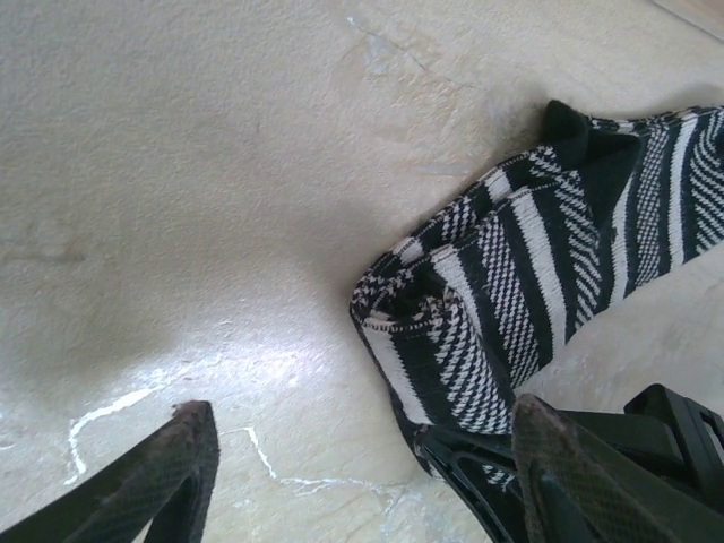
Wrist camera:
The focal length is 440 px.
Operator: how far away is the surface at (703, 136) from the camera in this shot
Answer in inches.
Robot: Approximately 8.1 inches.
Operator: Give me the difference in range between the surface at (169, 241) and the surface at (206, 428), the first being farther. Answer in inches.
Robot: Approximately 0.9 inches.
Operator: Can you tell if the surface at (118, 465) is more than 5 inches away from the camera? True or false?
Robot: False.
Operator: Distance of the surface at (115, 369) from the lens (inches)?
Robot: Approximately 4.4 inches.
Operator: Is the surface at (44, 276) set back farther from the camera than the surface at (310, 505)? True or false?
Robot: False.
